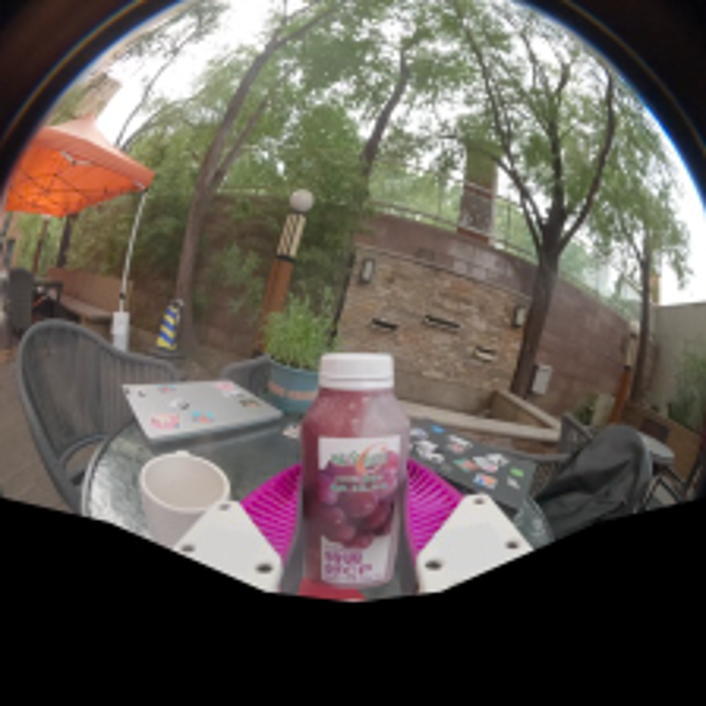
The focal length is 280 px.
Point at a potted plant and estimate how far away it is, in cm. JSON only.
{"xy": [297, 335], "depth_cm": 64.9}
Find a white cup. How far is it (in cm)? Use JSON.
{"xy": [178, 490], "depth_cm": 22.3}
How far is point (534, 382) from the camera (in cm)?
340.0
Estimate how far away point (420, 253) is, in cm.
321.6
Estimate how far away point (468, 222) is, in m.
3.148
